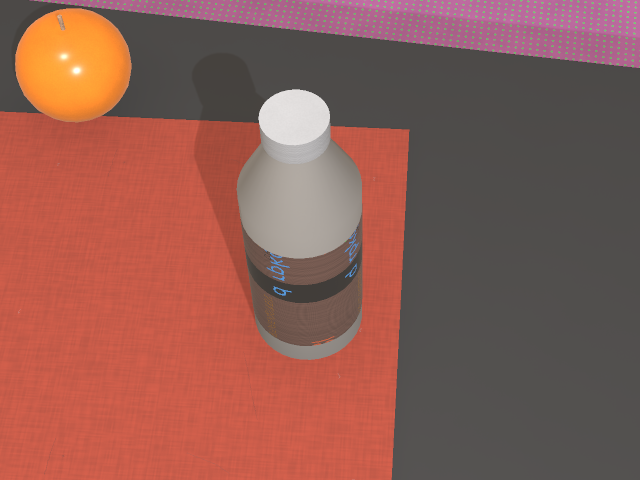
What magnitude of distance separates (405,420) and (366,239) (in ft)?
0.36

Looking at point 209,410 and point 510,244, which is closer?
point 209,410

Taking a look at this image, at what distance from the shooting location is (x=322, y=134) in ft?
1.69

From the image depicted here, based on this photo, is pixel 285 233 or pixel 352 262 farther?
pixel 352 262

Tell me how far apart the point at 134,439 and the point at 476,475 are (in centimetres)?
17.0

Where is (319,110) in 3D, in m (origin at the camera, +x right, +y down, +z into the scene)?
(0.000, -0.054, 0.521)

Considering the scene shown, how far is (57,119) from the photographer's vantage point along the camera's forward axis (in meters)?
0.72

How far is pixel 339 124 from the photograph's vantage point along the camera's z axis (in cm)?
72.8

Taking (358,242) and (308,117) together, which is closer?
(308,117)

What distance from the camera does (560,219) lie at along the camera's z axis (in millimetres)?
686

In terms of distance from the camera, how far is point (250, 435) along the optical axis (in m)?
0.62

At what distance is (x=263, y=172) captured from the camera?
21.13 inches

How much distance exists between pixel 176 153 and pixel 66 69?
7.9 centimetres

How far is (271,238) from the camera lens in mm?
551

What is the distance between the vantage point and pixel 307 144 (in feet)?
1.68

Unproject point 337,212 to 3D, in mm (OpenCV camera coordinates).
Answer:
(8, -12, 545)

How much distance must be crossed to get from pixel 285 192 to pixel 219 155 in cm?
18.8

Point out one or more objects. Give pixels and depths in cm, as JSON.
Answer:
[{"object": "bottle", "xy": [302, 230], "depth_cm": 54.3}]
